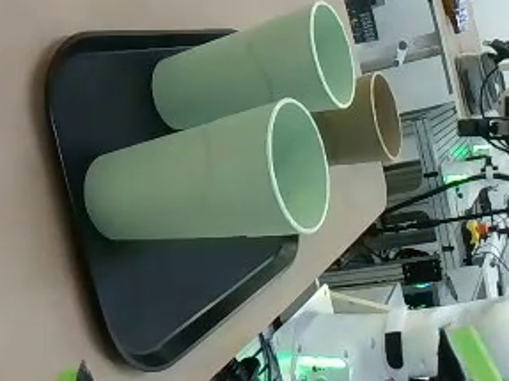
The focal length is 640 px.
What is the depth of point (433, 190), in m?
2.292
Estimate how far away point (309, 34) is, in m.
0.468
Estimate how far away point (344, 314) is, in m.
0.998
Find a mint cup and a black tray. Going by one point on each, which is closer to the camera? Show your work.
Mint cup: at (243, 174), depth ~ 37.4 cm
Black tray: at (160, 295), depth ~ 48.9 cm
Depths: 37.4 < 48.9
Closer to the camera: mint cup
